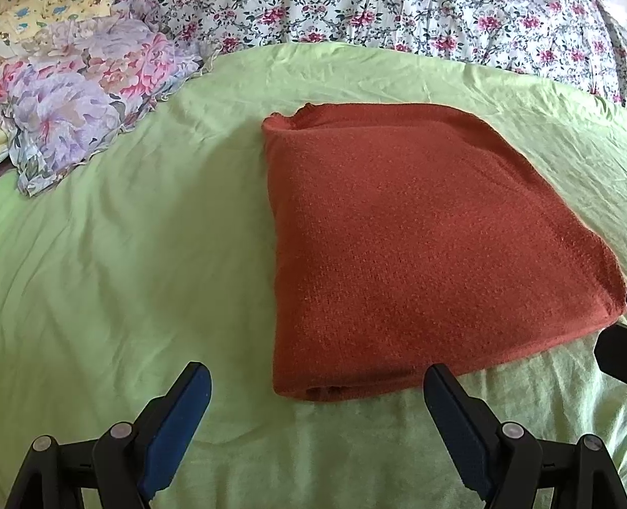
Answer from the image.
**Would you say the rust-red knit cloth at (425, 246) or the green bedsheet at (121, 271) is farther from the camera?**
green bedsheet

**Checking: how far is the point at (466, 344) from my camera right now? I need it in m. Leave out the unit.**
0.134

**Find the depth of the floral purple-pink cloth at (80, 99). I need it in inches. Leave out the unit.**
12.8

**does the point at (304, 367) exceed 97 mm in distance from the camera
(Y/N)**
Y.

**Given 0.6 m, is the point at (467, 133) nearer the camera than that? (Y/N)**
Y.

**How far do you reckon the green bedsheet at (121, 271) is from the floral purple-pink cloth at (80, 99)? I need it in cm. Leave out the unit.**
33.7

